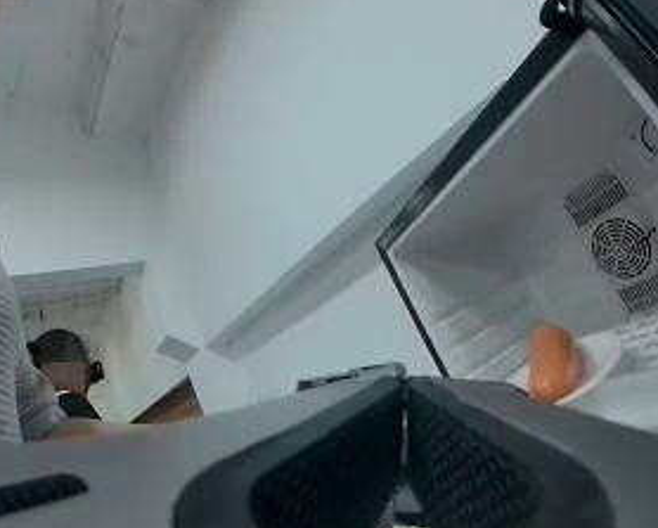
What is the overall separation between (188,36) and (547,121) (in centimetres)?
241.8

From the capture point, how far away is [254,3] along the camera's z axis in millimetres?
1410

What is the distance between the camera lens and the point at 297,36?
1.211 metres

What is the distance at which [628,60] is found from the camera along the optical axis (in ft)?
0.399

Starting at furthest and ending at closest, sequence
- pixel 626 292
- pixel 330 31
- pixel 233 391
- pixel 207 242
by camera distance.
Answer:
pixel 233 391 > pixel 207 242 > pixel 330 31 > pixel 626 292

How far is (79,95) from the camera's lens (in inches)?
91.21

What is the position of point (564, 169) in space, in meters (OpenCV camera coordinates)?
(0.308, -0.120, 0.394)

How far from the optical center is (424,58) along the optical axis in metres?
0.844

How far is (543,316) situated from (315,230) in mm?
870

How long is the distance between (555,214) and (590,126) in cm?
16.8

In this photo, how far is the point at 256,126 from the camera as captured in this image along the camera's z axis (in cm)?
146.2

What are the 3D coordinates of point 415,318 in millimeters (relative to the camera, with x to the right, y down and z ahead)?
(115, 76, 479)

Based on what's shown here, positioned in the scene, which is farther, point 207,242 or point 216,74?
point 207,242

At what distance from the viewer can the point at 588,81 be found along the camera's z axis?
20.4 cm

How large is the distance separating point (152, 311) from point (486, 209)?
2408mm

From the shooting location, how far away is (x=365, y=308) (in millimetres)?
1299

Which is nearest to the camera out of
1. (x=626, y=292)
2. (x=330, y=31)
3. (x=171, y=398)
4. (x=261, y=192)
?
(x=626, y=292)

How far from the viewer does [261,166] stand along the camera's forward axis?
1.466m

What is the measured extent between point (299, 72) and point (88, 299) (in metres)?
4.031

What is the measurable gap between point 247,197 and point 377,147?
759mm

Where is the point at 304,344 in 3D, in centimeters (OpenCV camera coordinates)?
(-11.4, 36.0, 162.5)

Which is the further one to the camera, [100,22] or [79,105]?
[79,105]

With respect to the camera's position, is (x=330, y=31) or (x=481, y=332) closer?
(x=481, y=332)
